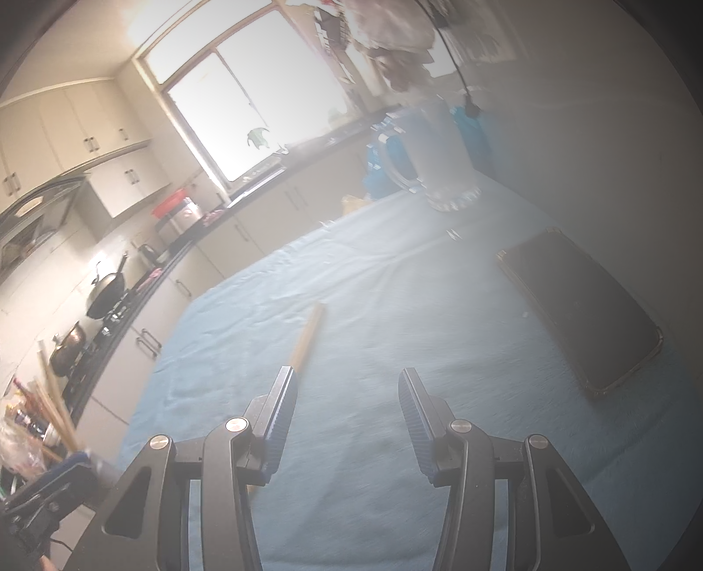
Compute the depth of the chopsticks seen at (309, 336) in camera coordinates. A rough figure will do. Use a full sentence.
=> The scene depth at the chopsticks seen at (309, 336) is 28 centimetres.
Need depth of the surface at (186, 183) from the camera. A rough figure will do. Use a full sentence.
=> The range from the camera to the surface at (186, 183) is 175 centimetres.
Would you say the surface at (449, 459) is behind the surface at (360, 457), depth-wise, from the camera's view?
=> no
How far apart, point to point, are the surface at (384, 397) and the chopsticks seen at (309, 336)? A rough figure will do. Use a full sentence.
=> The distance separating the surface at (384, 397) and the chopsticks seen at (309, 336) is roughly 12 centimetres.
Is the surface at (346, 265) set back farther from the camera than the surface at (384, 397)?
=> yes
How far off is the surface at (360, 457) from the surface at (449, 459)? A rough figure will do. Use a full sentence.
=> Measured point to point, the surface at (449, 459) and the surface at (360, 457) are 11 centimetres apart.
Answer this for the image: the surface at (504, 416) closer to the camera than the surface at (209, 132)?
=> yes
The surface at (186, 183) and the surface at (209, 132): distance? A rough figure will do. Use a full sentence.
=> In the real scene, the surface at (186, 183) and the surface at (209, 132) are separated by 45 centimetres, point to point.
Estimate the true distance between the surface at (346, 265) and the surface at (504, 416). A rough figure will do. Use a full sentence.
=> The vector from the surface at (346, 265) to the surface at (504, 416) has a length of 27 centimetres.
